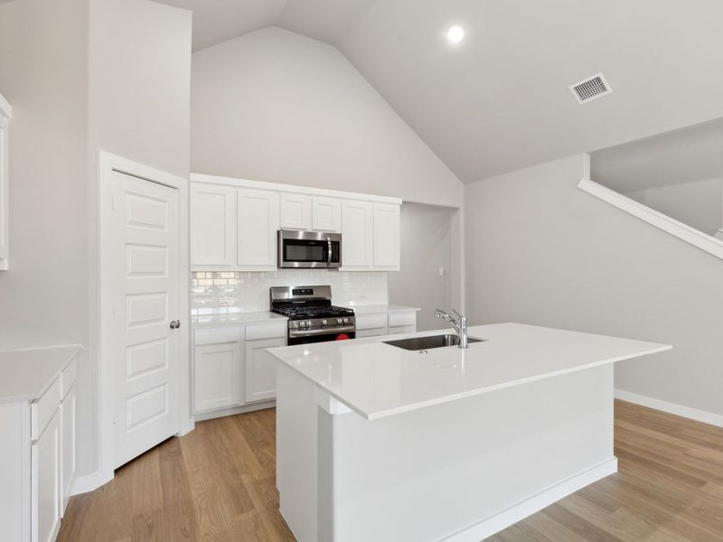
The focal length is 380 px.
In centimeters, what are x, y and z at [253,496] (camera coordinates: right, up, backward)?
(-65, -136, -224)

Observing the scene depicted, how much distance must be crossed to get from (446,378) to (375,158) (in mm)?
4151

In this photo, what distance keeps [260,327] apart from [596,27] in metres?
3.98

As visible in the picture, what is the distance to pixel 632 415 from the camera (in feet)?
12.1

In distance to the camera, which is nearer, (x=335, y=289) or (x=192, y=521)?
(x=192, y=521)

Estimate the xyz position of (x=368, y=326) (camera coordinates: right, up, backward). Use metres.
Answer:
(0.07, -0.63, -4.28)

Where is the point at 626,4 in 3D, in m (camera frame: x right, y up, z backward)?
(2.13, 2.14, -3.11)

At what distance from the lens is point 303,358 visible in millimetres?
1942

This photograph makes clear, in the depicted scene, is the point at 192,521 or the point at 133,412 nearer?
the point at 192,521

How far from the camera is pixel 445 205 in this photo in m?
5.89

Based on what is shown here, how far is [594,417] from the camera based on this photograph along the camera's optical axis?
250 centimetres

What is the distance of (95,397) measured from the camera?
90.8 inches

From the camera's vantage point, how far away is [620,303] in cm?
410

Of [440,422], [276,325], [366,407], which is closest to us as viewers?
[366,407]

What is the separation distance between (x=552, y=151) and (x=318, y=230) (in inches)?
117

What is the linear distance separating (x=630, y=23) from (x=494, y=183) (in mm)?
2463

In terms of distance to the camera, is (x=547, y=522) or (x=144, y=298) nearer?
(x=547, y=522)

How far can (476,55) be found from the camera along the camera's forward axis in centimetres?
406

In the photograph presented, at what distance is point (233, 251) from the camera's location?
144 inches

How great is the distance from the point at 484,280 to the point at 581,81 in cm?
277

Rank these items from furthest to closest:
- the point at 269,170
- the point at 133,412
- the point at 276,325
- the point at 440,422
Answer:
the point at 269,170, the point at 276,325, the point at 133,412, the point at 440,422

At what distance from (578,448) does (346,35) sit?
16.3 feet

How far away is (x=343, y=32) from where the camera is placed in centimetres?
469
